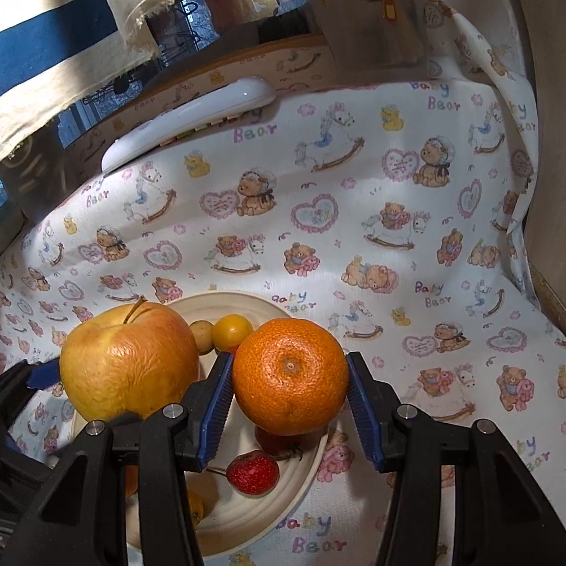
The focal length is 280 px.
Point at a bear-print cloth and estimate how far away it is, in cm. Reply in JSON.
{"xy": [383, 234], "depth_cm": 20.7}
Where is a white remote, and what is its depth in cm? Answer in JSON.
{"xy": [228, 102], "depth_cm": 13.2}
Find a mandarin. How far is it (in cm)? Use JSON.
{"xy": [291, 373], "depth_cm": 9.8}
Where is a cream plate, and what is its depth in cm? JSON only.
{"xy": [236, 519], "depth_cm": 10.4}
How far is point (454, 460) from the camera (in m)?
0.060
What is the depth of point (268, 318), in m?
0.189
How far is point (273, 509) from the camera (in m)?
0.100
